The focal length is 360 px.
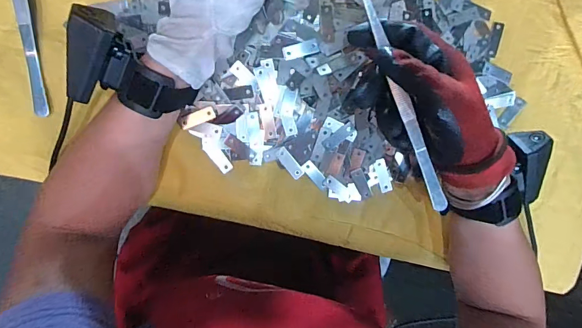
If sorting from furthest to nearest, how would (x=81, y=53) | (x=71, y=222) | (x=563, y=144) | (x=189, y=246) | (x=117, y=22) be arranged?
(x=189, y=246)
(x=563, y=144)
(x=117, y=22)
(x=71, y=222)
(x=81, y=53)

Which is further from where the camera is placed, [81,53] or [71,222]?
[71,222]

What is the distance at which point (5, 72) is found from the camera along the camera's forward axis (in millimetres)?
320

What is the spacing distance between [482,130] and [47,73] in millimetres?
374

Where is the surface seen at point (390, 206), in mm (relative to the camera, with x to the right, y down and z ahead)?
(106, 45, 387)

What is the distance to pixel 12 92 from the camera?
12.76 inches

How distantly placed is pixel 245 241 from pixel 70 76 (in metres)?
0.307

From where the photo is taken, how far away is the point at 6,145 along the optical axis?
13.08 inches

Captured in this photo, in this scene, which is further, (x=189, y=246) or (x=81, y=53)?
(x=189, y=246)

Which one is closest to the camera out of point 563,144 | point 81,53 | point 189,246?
point 81,53

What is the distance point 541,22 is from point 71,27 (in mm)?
428

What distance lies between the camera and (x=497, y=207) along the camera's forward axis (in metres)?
0.308

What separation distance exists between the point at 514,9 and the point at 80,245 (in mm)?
464

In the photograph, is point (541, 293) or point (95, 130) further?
point (541, 293)

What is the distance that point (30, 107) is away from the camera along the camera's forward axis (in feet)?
1.083

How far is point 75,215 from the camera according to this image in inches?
11.76

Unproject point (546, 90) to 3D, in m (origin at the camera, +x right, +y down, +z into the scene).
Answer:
(0.271, -0.078, 0.387)

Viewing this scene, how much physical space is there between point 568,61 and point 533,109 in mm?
57

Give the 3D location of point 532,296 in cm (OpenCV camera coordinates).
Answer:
(23.5, 12.9, 35.4)

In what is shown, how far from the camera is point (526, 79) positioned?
386mm

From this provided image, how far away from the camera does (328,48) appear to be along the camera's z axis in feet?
1.148

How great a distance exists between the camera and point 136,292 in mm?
456

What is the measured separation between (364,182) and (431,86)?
0.137 m
